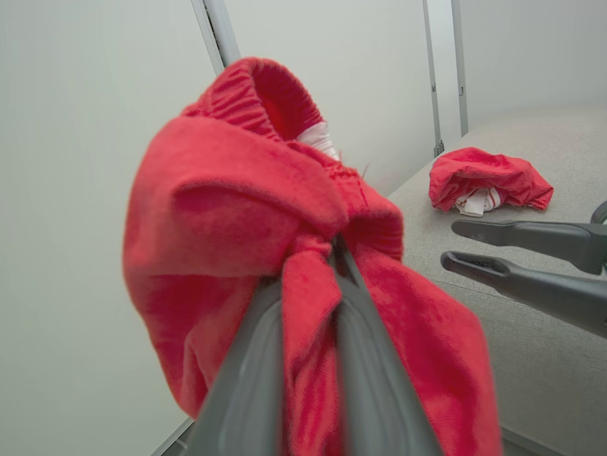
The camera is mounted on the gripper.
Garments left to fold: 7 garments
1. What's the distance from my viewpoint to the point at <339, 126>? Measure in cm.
94.8 centimeters
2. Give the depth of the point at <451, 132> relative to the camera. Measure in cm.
134.5 centimeters
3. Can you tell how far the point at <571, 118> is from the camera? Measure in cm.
81.8 centimeters
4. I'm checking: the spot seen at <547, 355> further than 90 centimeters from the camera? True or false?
false
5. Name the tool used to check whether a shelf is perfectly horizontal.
A spirit level is used to check whether a shelf is horizontal.
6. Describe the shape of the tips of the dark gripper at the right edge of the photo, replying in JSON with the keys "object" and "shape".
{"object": "dark gripper tips at the right edge", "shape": "long and narrow with rounded ends"}
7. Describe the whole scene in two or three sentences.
A red fabric item with a gathered edge is pinched in a gripper and fills much of the view. Behind it, a second red fabric item with a white tag lies on a pale grey surface, and a dark two-fingered gripper reaches in from the right. Plain pale panels with metal strips enclose the area.
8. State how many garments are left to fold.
There are 7 garments left to fold.
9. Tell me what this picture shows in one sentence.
A gripper holds a bunched-up red cloth item close to the camera, while another red cloth item lies on a pale surface near a second gripper.
